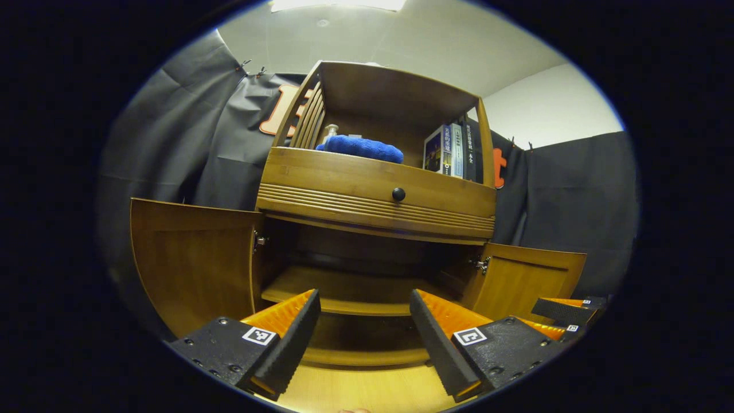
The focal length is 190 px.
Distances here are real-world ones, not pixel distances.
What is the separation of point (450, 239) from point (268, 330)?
36.1 cm

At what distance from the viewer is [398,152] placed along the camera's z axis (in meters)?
0.386

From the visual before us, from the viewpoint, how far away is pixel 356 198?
330 mm

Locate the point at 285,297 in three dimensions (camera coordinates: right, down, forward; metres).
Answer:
(-0.191, 0.234, 0.355)

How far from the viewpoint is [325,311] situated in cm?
33.9

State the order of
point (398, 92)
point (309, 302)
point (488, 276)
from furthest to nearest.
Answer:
1. point (398, 92)
2. point (488, 276)
3. point (309, 302)

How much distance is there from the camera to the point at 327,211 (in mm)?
323

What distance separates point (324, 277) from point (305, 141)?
535mm

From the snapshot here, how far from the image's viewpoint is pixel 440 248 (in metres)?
0.589

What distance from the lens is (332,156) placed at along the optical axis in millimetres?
333

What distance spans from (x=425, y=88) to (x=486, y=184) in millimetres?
418

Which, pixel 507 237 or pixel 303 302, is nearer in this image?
pixel 303 302

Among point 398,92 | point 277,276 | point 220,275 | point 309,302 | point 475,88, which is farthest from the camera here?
point 475,88

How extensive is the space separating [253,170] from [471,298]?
2.815 ft

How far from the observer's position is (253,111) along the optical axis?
0.606 m

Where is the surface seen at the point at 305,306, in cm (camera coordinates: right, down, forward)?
(-4.4, 7.9, 11.0)

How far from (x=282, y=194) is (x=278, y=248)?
0.807 feet

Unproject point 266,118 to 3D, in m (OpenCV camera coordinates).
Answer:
(-0.454, -0.467, 0.644)

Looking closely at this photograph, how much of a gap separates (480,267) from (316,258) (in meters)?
0.570

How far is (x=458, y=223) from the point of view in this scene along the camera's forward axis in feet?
1.131

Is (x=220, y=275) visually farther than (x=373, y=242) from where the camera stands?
No

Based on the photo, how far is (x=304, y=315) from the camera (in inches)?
3.81
